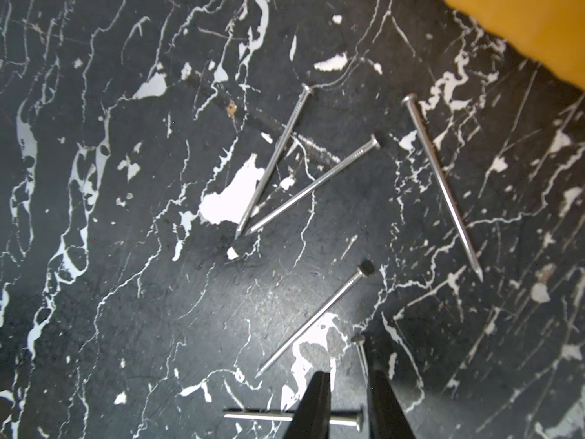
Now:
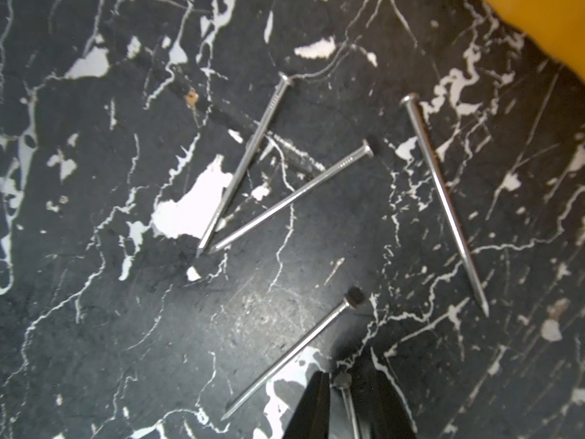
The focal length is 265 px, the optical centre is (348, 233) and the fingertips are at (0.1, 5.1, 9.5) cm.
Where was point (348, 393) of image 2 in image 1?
[362, 352]
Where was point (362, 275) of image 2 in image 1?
[372, 250]
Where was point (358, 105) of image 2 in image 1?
[367, 106]
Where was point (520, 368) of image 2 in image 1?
[514, 327]
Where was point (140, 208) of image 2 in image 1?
[189, 200]
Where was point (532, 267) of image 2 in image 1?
[520, 237]
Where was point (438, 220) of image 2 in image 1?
[436, 200]
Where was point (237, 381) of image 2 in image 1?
[268, 344]
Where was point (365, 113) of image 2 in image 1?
[373, 113]
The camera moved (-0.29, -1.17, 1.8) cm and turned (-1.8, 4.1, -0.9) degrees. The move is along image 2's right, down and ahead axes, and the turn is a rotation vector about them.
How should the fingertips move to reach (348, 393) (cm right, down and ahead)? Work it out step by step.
Same point in image 1: (362, 352)
Lens distortion: small
With the camera's turn undone = (362, 352) rotated by (1.8, -4.1, 0.9) degrees = (341, 342)
Disparity in y = 342 - 393 = -51 px
Pixels from centre = 342 - 233 = 109 px
Depth = (focal length * move down - pixels from centre * move ahead) / disparity = (265 * (-1.17) - 109 * 1.8) / (-51) = (-310.05 - 196.2) / (-51) = -506.25 / (-51) = 9.9 cm
Right of the camera ≈ 0.0 cm
Down from the camera ≈ 5.6 cm
From the fingertips = (right, down, depth) - fingertips = (0.0, 5.6, 9.9) - (0.1, 5.1, 9.5) = (-0.1, 0.5, 0.4) cm
If I closed now, would that point be between the fingertips? yes
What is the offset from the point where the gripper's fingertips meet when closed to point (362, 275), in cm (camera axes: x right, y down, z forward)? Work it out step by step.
Same point in image 1: (372, 250)
Lens distortion: small
With the camera's turn undone = (372, 250) rotated by (1.8, -4.1, 0.9) degrees = (353, 242)
Disparity in y = 242 - 275 = -33 px
Pixels from centre = 242 - 233 = 9 px
Depth = (focal length * move down - pixels from centre * move ahead) / disparity = (265 * (-1.17) - 9 * 1.8) / (-33) = (-310.05 - 16.2) / (-33) = -326.25 / (-33) = 9.9 cm
Right of the camera = (x - centre x) * depth / focal length = (362 - 348) * 9.9 / 265 = 0.5 cm
Down from the camera = (y - centre y) * depth / focal length = (275 - 233) * 9.9 / 265 = 1.6 cm
From the fingertips = (right, down, depth) - fingertips = (0.5, 1.6, 9.9) - (0.1, 5.1, 9.5) = (0.4, -3.5, 0.4) cm
If I closed now, would that point be between the fingertips? no
